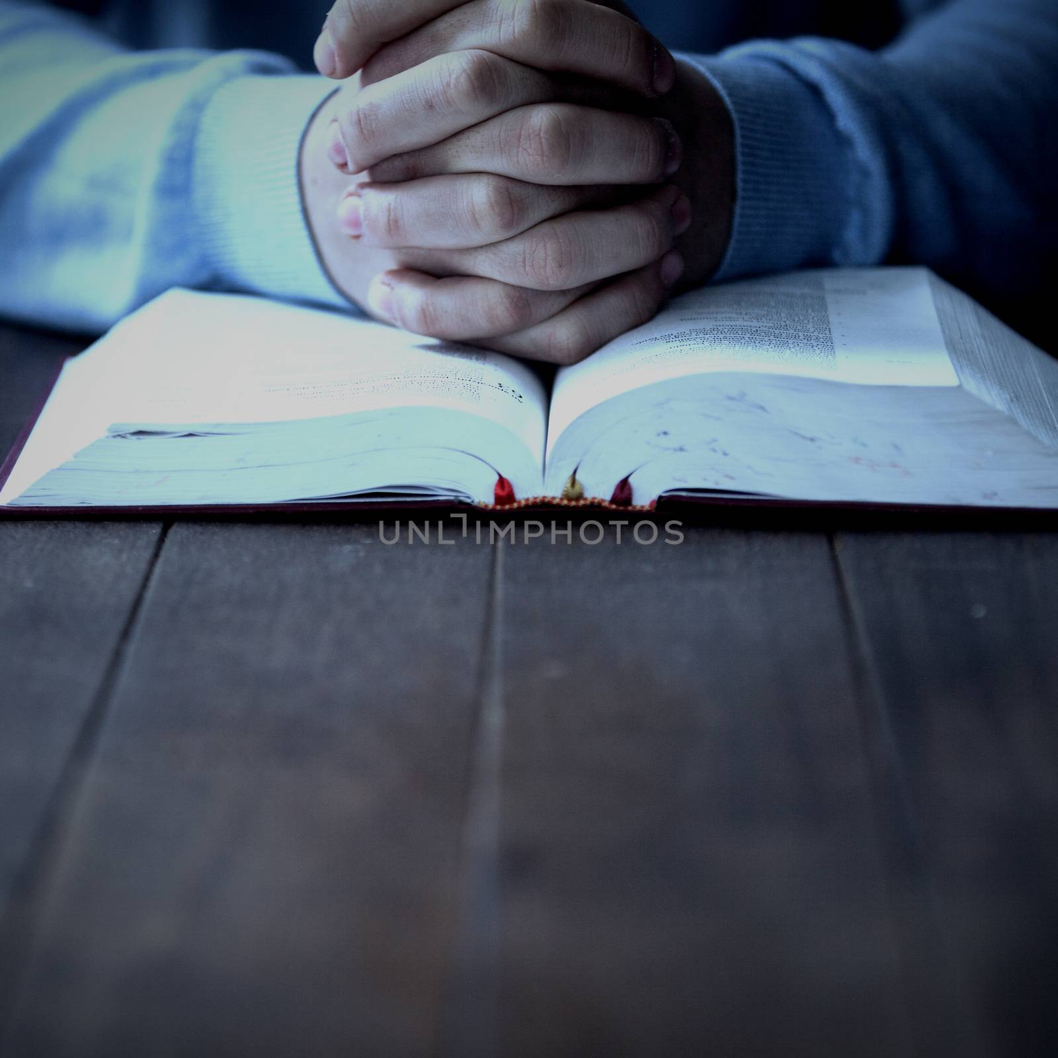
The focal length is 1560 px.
Input: dist the ribbed sleeve cuff at column 258, row 190 to the book page at column 773, row 338 (cm)? Round it.
Output: 20
